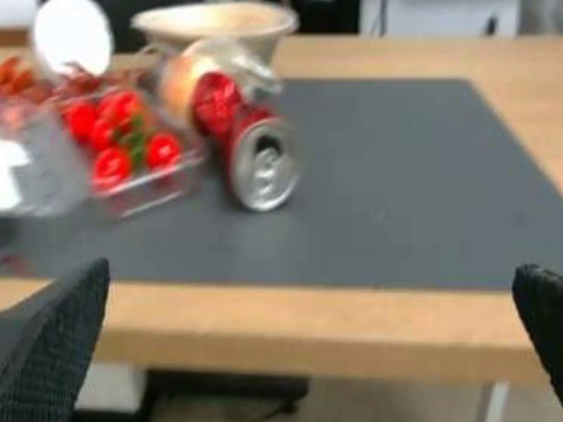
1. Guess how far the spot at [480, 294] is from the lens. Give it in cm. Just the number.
29.0
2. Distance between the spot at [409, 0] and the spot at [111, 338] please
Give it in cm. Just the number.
280.6
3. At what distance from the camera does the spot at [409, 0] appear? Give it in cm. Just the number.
280.3
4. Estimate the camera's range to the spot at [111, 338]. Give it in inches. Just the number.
10.8
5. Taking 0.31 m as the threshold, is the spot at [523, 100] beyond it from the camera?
yes
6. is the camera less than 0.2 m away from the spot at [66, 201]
no
